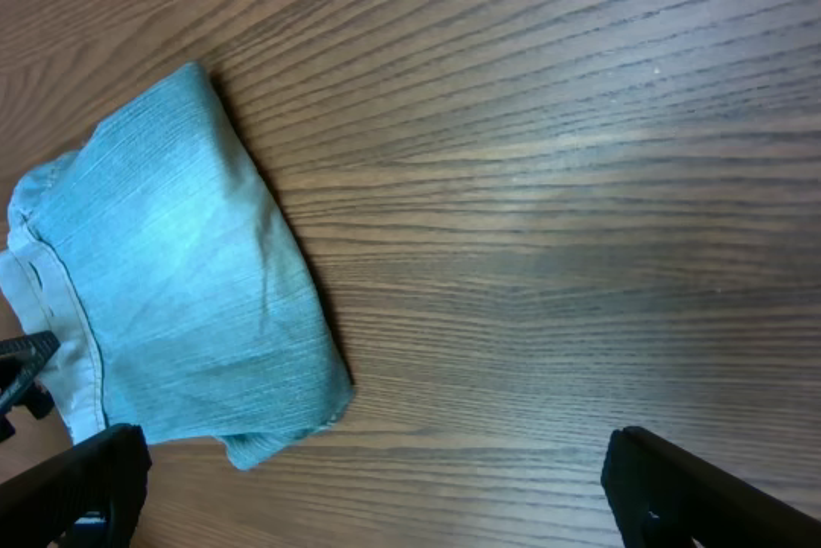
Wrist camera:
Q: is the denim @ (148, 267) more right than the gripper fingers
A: nope
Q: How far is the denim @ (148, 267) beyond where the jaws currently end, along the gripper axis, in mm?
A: 253 millimetres
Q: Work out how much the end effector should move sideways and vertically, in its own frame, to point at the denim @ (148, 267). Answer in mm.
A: left by 167 millimetres; down by 74 millimetres
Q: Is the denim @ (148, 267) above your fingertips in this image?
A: yep
